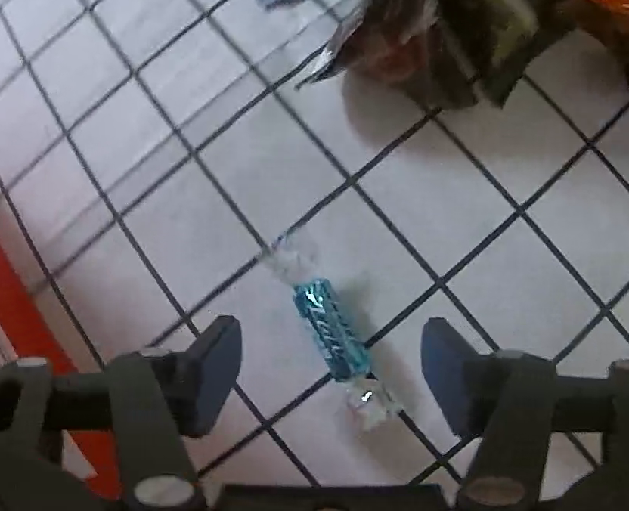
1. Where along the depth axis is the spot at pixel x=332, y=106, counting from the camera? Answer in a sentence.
The distance between the lens and the spot at pixel x=332, y=106 is 203 mm.
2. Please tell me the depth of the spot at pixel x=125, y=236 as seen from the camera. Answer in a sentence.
Along the camera's viewing axis, the spot at pixel x=125, y=236 is 207 mm out.
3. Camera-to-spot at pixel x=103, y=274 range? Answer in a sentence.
As far as I can tell, the spot at pixel x=103, y=274 is 206 mm from the camera.
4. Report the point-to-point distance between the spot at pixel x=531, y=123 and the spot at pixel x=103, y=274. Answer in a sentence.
As the crow flies, the spot at pixel x=531, y=123 to the spot at pixel x=103, y=274 is 171 mm.
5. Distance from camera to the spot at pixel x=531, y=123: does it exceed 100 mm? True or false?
True
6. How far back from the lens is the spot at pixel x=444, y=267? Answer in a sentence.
The spot at pixel x=444, y=267 lies at roughly 189 mm from the camera.
